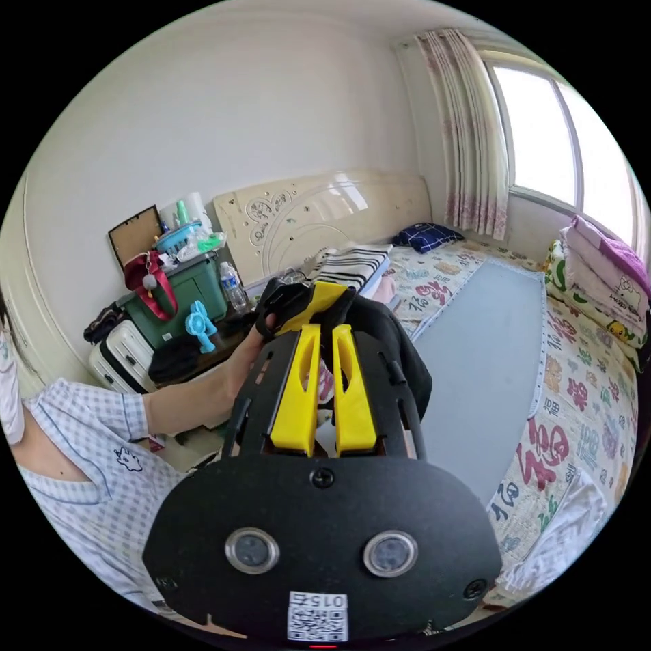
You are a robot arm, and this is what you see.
- Compared with the spot at pixel (207, 217), is the spot at pixel (485, 350) farther from the camera? (Y/N)
- N
- depth of the spot at pixel (185, 265)
- approx. 3.2 ft
- Looking at this photo, what's the depth of the spot at pixel (431, 228)?
- approx. 7.0 ft
- Say whether the spot at pixel (475, 212) sits closer to the lens than the spot at pixel (267, 209) does. (Y/N)
- N
- The spot at pixel (485, 350) is how far from the spot at pixel (431, 228)?
- approx. 6.7 ft
- Please determine how far apart the spot at pixel (185, 265) and the spot at pixel (324, 156) are.
- approx. 5.6 ft
- What's the distance between the spot at pixel (207, 217) and the spot at pixel (475, 212)?
- approx. 9.9 ft
